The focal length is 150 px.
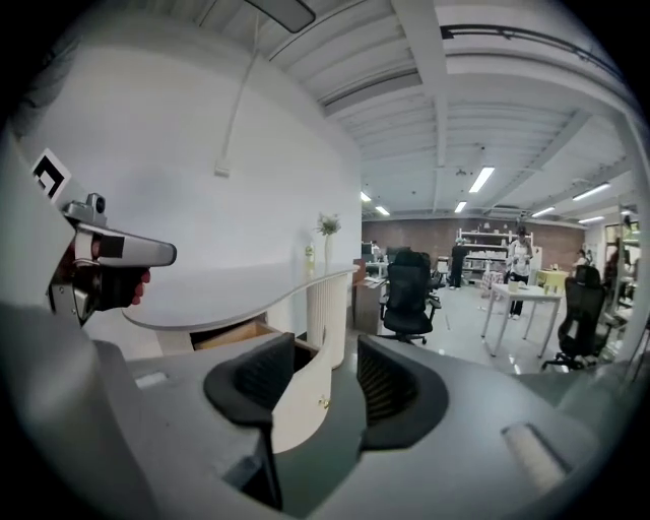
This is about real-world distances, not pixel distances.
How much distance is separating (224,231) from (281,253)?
0.441 metres

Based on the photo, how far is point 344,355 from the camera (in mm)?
1176

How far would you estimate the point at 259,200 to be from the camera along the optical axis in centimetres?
92.5

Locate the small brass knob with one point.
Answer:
(323, 402)

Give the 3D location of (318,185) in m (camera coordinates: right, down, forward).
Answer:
(-0.091, -0.739, 1.402)

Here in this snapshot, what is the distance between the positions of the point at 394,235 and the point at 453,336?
12.069 ft

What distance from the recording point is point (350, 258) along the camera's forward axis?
6.787 feet

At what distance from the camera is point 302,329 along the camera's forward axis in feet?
4.458

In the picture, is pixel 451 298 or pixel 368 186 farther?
pixel 368 186

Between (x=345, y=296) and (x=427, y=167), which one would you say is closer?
(x=345, y=296)

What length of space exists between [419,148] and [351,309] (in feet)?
9.419

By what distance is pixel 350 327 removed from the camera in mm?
2151

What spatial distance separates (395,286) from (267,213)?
5.298ft

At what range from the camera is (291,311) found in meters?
1.243

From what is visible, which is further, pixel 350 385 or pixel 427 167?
pixel 427 167

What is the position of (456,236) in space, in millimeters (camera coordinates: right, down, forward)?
(4073, -780, 3960)

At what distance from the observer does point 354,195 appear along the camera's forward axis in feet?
6.823

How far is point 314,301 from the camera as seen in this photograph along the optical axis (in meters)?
0.971
